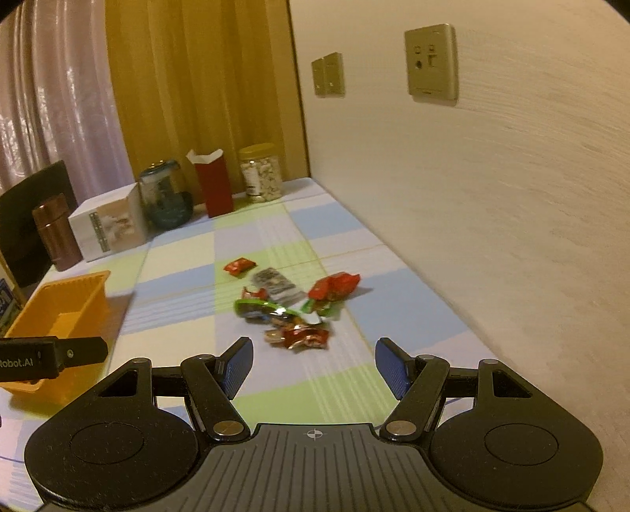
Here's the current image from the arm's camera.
- Figure out whether point (x=385, y=75) or point (x=185, y=81) is nearer the camera.
- Point (x=385, y=75)
- Looking at this photo, what's the depth of point (x=448, y=134)? Roughly is fine.
- Around 269mm
- I'm checking: point (x=499, y=380) further than 100mm from the camera? Answer yes or no.
- No
